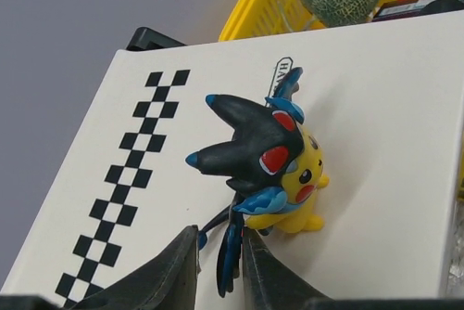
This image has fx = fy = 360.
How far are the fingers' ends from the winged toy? around 1.9 inches
